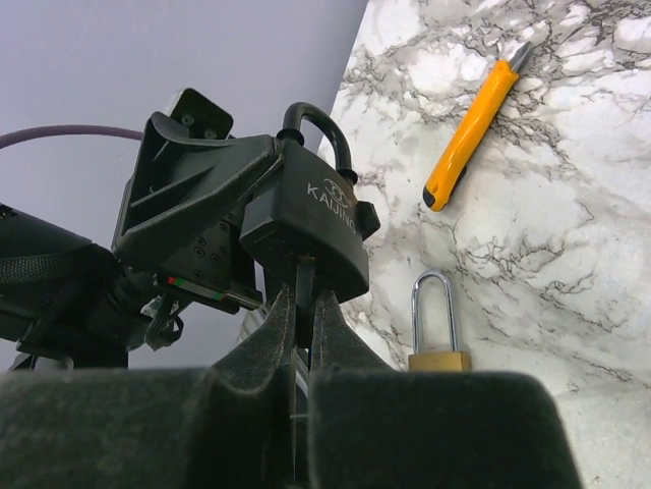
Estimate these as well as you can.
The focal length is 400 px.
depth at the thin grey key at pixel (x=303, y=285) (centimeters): 14.0
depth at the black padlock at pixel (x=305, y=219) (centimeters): 14.5
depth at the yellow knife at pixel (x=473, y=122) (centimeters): 32.0
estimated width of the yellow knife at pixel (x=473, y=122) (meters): 0.022
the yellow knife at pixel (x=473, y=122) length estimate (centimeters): 14.2
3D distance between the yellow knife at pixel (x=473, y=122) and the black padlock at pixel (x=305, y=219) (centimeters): 23.3
